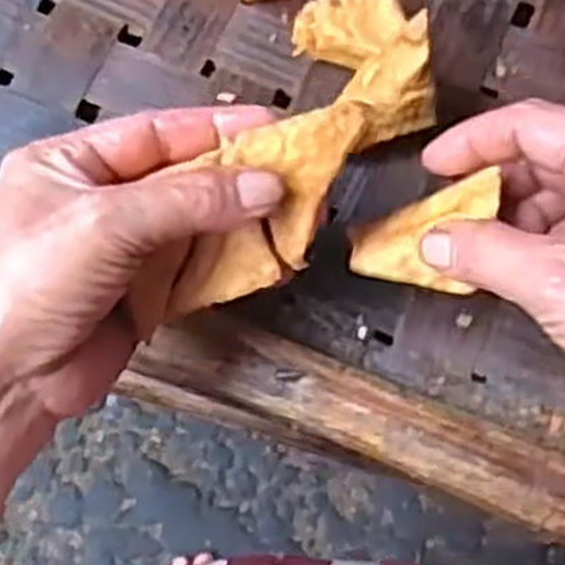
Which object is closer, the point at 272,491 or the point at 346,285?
the point at 346,285

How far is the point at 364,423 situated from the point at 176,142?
144 millimetres

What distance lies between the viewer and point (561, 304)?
0.334 metres

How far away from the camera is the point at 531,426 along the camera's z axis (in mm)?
445

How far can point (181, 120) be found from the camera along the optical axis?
1.289ft

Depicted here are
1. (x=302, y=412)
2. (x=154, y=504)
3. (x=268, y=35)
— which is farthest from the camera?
(x=154, y=504)

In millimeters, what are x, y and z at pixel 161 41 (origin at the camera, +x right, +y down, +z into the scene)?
(-59, -118, 498)

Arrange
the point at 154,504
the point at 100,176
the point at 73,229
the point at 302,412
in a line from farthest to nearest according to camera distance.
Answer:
the point at 154,504 > the point at 302,412 > the point at 100,176 > the point at 73,229

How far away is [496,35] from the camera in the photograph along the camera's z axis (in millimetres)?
492

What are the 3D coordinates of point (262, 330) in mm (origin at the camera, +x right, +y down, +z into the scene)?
(-9, 21, 454)

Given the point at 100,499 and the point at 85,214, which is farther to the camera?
the point at 100,499

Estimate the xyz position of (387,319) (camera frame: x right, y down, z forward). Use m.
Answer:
(0.047, 0.016, 0.459)

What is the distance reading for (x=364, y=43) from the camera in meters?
0.467

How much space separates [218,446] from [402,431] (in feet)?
3.044

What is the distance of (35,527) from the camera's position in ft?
4.272

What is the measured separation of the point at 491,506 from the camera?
43.3 centimetres

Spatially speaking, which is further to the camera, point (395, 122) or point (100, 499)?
point (100, 499)

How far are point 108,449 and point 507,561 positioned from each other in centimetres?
52.3

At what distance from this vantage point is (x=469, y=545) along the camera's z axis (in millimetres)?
1322

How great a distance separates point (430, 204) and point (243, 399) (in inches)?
4.65

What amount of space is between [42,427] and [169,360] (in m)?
0.099

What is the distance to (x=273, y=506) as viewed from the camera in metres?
1.316

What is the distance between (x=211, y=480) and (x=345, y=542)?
0.186 m
